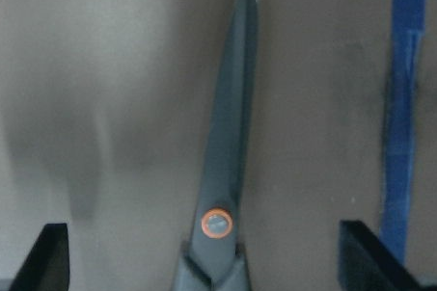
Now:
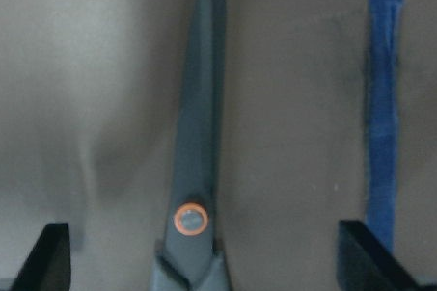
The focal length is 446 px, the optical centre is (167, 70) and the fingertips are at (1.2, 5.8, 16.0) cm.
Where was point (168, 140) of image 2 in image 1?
[198, 149]
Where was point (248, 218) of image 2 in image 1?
[269, 223]
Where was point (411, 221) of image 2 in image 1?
[424, 233]
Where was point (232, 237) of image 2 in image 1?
[254, 241]
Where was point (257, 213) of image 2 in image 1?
[277, 219]
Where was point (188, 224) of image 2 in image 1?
[214, 227]
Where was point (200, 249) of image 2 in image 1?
[223, 251]
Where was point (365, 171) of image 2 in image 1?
[381, 186]
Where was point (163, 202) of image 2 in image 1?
[191, 206]
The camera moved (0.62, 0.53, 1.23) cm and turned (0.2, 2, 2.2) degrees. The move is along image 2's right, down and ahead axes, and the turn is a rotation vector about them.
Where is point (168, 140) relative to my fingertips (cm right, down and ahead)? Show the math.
Match in image 1: (198, 149)
Lens distortion: small
With the camera's turn undone = (198, 149) rotated by (-0.2, -2, -2.2) degrees = (185, 150)
Shift in x = 185 − 168 = 17 px
Pixels from centre = 185 − 167 = 18 px
Depth = (focal length × move right − pixels from centre × move ahead) / shift = (446 × 0.62 − 18 × 1.23) / 17 = (276.52 − 22.14) / 17 = 254.38 / 17 = 15.0 cm
Right of the camera = (x − centre x) × depth / focal length = (168 − 167) × 15.0 / 446 = 0.0 cm
Down from the camera = (y − centre y) × depth / focal length = (140 − 70) × 15.0 / 446 = 2.4 cm
From the fingertips = (right, down, depth) − fingertips = (0.0, 2.4, 15.0) − (1.2, 5.8, 16.0) = (-1.2, -3.4, -1.0) cm
Would the fingertips close on that exact spot? no
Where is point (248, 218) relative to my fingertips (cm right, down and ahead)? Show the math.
Match in image 1: (269, 223)
Lens distortion: small
With the camera's turn undone = (269, 223) rotated by (-0.2, -2, -2.2) degrees = (259, 220)
Shift in x = 259 − 248 = 11 px
Pixels from centre = 259 − 167 = 92 px
Depth = (focal length × move right − pixels from centre × move ahead) / shift = (446 × 0.62 − 92 × 1.23) / 11 = (276.52 − 113.16) / 11 = 163.36 / 11 = 14.9 cm
Right of the camera = (x − centre x) × depth / focal length = (248 − 167) × 14.9 / 446 = 2.7 cm
Down from the camera = (y − centre y) × depth / focal length = (218 − 70) × 14.9 / 446 = 4.9 cm
From the fingertips = (right, down, depth) − fingertips = (2.7, 4.9, 14.9) − (1.2, 5.8, 16.0) = (1.5, -0.9, -1.1) cm
Would the fingertips close on that exact spot? maybe
